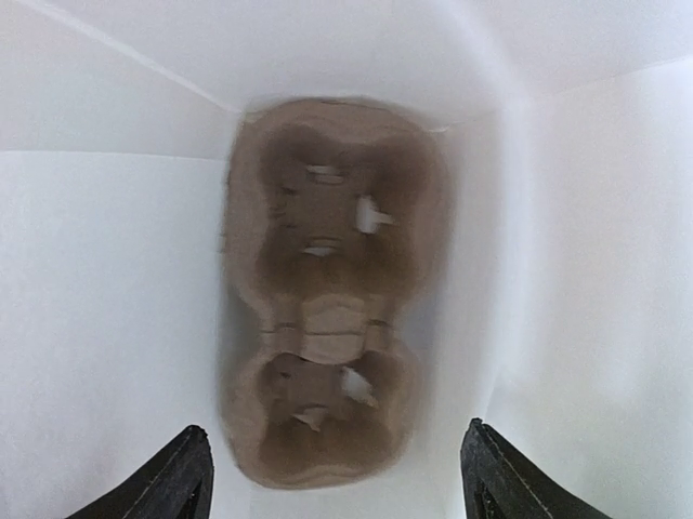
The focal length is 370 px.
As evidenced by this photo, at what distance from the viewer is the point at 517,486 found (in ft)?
0.207

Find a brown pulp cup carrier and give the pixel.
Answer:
(326,293)

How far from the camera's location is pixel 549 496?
0.180ft

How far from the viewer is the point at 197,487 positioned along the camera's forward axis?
8.3cm

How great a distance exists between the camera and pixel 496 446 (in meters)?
0.077
